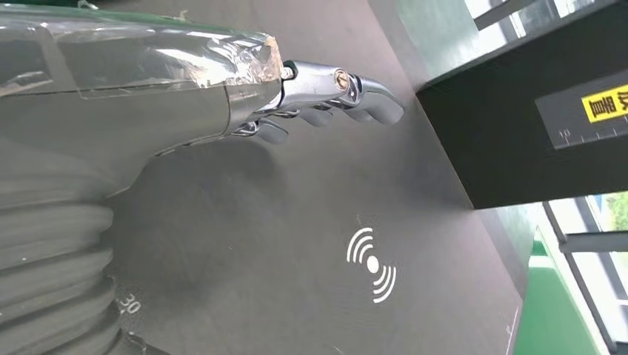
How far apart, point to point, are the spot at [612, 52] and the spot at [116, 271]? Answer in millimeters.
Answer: 337
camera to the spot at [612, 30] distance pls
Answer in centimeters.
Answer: 22.0
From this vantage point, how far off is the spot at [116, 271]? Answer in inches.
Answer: 5.3
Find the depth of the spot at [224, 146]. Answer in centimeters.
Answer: 18.6
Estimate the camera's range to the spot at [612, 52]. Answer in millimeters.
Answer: 226
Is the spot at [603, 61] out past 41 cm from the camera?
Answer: no
